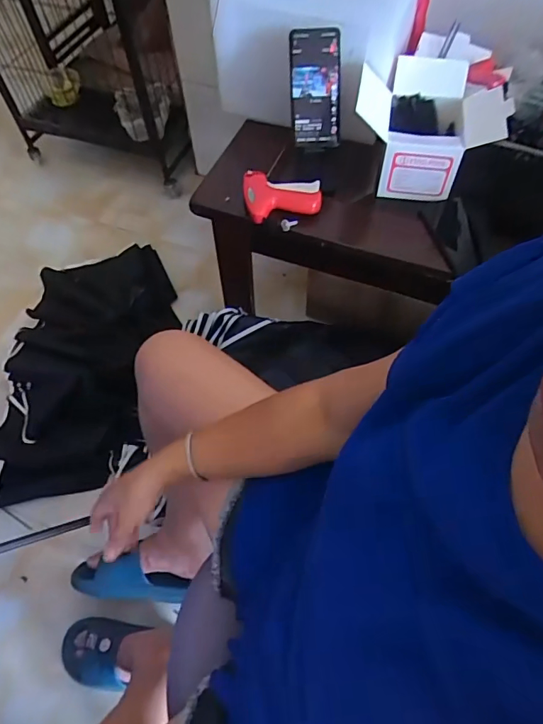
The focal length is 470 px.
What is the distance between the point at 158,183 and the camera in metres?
1.42

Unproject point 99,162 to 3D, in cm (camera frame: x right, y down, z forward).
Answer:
(-57.7, -66.9, 157.1)

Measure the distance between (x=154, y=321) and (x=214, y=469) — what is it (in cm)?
70.3

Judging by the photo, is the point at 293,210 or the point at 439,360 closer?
the point at 439,360

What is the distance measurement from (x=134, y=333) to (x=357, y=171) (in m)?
0.61

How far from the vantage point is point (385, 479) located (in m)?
0.28

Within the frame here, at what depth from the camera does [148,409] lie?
0.66 m

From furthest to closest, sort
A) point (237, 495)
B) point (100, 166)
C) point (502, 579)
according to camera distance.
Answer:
1. point (100, 166)
2. point (237, 495)
3. point (502, 579)

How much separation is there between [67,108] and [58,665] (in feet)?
4.60

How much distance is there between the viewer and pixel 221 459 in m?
0.51

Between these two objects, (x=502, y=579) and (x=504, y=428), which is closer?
(x=502, y=579)

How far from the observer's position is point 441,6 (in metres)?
0.76

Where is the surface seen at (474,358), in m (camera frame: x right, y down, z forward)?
(0.115, -0.002, 0.265)

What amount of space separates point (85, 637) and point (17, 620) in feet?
0.51

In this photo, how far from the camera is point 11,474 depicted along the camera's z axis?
0.99 m

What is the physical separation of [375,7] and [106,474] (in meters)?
0.94

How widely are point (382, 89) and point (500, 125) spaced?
0.613 ft

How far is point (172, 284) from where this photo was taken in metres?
1.27

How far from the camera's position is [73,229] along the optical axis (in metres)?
1.41

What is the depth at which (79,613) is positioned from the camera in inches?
34.31

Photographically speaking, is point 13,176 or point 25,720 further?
point 13,176

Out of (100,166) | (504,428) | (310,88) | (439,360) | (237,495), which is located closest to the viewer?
(504,428)

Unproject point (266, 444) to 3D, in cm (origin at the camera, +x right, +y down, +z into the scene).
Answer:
(-0.6, 8.7, 49.2)
